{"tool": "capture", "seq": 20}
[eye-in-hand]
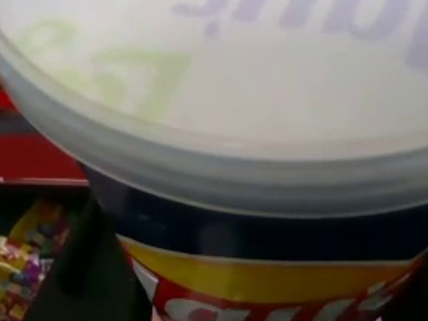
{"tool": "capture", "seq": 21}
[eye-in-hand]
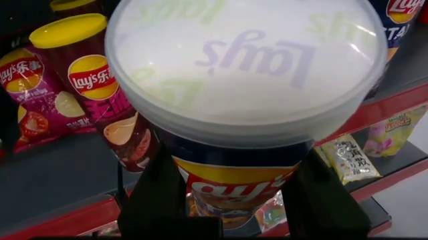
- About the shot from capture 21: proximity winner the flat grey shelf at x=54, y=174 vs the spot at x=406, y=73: the flat grey shelf at x=54, y=174
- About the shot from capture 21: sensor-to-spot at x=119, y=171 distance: 33.1 centimetres
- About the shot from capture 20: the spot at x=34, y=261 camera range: 81.8 centimetres
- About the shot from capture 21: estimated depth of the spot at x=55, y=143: 40.8 centimetres
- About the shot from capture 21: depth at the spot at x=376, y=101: 35.3 centimetres
